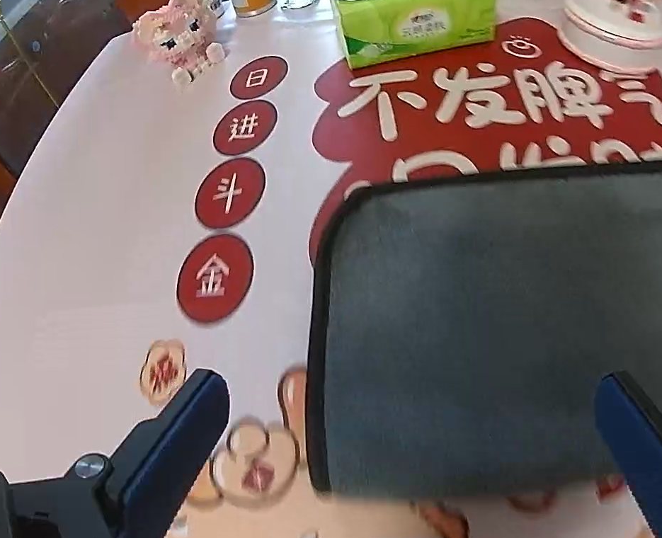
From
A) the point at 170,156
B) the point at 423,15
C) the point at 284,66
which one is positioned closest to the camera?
the point at 423,15

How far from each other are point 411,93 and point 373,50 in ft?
0.175

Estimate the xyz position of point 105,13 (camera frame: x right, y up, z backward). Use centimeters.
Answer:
(-97.5, 100.3, -138.9)

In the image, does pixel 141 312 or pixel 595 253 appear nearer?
pixel 595 253

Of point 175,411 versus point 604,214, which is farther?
point 604,214

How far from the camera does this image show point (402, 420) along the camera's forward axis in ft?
0.629

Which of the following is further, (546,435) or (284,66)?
(284,66)

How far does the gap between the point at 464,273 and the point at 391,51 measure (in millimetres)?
213

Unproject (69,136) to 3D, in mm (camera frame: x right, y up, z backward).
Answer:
(-305, 143, -415)

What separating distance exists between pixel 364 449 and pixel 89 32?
5.877 ft

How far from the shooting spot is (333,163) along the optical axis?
299 mm

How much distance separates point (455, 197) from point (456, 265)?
0.048m

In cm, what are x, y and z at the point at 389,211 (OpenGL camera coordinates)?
(3.4, 3.4, -25.8)

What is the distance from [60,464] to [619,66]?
53.4 centimetres

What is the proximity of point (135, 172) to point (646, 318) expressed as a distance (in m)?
0.391

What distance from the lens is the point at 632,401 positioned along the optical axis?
0.082 metres

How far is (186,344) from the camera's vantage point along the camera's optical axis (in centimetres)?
25.7

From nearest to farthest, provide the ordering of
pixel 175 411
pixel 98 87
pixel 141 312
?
pixel 175 411
pixel 141 312
pixel 98 87

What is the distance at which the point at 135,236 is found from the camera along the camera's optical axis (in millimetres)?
311

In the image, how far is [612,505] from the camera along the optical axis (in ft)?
0.520

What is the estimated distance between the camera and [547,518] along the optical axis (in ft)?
0.545

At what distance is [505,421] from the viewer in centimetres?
18.2

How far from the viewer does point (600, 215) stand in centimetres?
22.5
